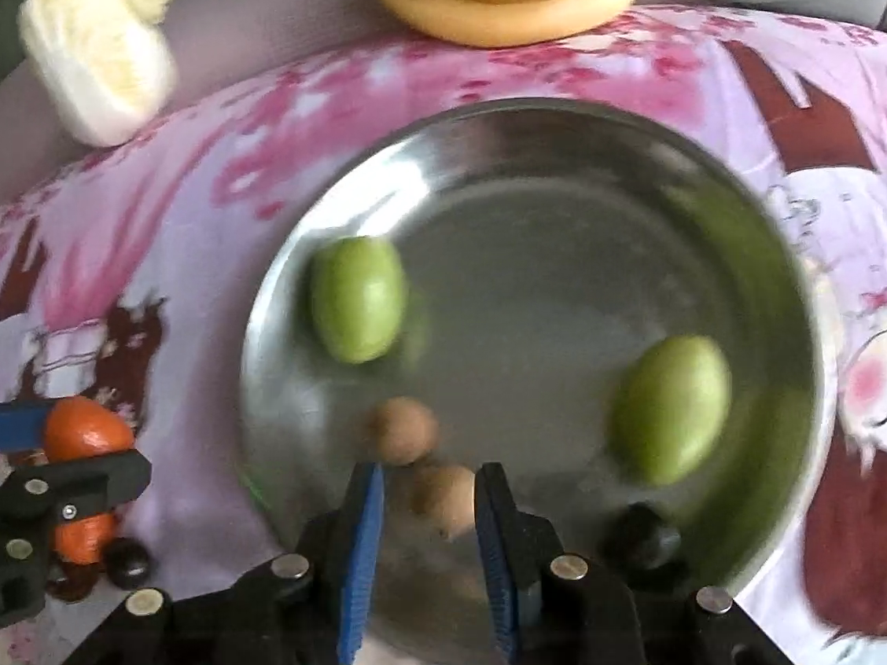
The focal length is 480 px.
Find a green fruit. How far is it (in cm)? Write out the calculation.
Position in the image: (358, 293)
Edges: (358, 236), (358, 363)
Span in pixels = 363 - 236 = 127 px
Actual span ~ 5.3 cm
Distance = focal length * actual span / span in pixels = 480 * 5.3 / 127 = 20.0 cm
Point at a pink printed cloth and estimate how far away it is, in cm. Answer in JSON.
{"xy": [114, 286], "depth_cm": 27.8}
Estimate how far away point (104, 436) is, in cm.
13.2
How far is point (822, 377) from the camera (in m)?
0.132
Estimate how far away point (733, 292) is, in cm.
17.5
